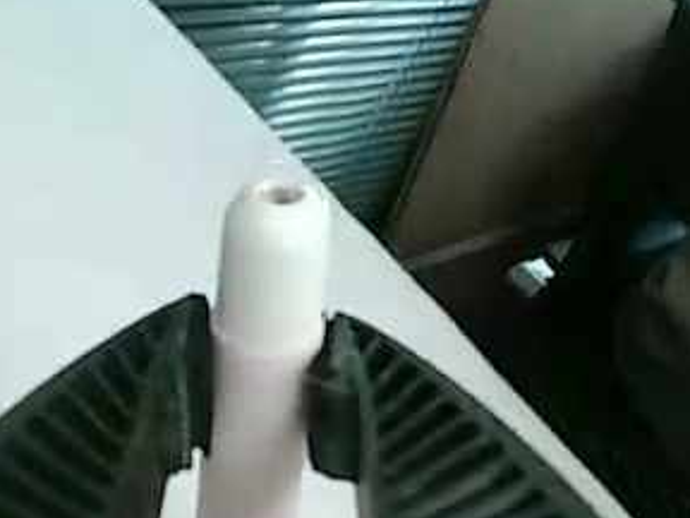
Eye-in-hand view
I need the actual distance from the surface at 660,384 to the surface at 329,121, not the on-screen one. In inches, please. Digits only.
19.4
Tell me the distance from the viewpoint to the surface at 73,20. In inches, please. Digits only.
23.9
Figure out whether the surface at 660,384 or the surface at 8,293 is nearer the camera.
surface at 8,293
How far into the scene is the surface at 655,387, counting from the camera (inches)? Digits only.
31.3
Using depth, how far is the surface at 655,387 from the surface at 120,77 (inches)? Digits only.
17.3
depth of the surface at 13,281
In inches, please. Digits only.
17.9
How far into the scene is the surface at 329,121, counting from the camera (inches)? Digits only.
45.5
